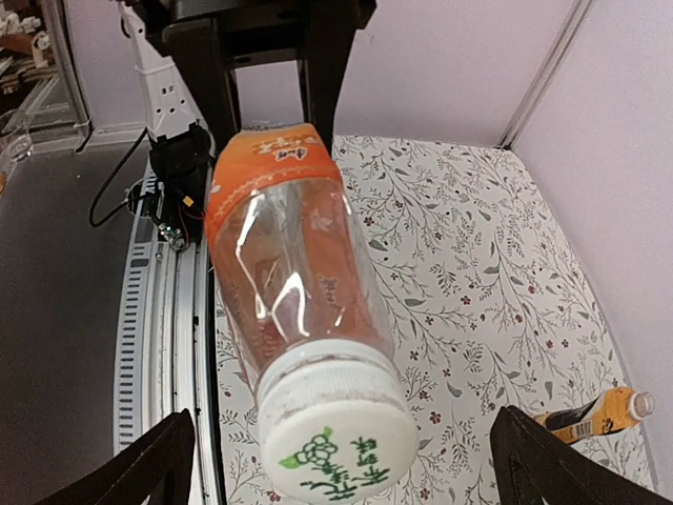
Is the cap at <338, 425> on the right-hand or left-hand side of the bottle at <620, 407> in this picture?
left
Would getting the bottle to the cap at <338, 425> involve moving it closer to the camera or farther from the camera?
closer
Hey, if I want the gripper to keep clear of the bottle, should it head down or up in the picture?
up
